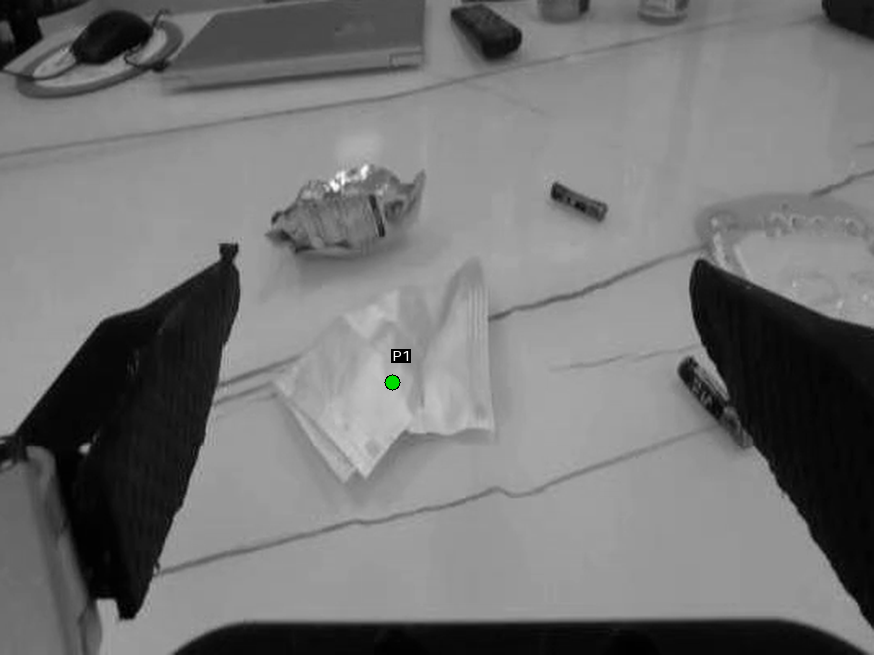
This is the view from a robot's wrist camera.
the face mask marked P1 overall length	117 mm
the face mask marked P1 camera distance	287 mm
